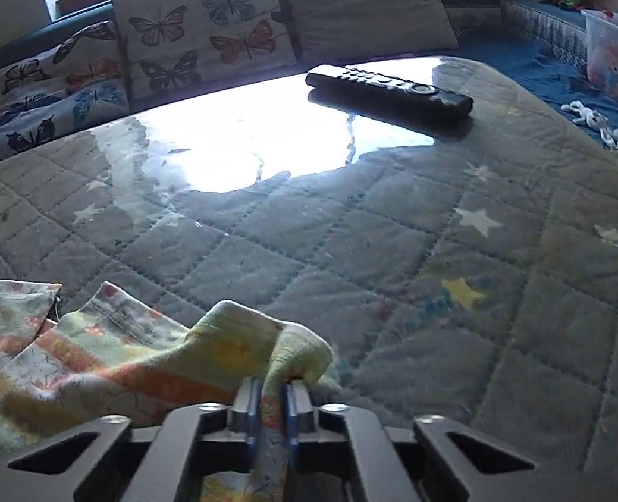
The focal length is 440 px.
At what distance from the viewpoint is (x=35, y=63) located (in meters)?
1.342

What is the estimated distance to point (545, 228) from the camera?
231mm

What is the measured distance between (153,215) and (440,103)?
0.235 m

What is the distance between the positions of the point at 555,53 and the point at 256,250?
5.191 feet

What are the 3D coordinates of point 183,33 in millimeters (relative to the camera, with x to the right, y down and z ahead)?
(-426, -782, 1388)

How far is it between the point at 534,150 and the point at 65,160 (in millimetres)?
416

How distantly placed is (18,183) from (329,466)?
0.418 m

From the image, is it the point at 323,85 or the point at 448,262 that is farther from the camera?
the point at 323,85

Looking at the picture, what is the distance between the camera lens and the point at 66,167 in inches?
14.42

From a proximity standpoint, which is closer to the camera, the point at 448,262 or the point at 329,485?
the point at 329,485

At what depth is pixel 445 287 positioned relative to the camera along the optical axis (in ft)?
0.680

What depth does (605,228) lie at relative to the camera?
0.226 m

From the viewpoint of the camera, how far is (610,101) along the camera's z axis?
1018 millimetres

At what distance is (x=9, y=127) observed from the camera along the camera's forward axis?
1270 millimetres

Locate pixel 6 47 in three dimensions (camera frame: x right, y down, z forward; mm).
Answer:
(-1196, -861, 1345)

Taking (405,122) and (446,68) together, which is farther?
(446,68)

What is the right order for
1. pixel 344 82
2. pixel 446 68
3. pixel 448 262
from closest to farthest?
pixel 448 262, pixel 344 82, pixel 446 68

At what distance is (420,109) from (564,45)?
1356 mm

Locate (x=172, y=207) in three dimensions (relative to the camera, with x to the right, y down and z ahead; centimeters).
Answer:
(-9.1, -3.0, 28.5)

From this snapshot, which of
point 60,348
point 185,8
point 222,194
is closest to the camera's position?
point 60,348

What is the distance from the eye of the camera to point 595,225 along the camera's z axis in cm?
23.0

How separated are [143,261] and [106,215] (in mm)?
71

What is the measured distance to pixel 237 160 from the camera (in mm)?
322
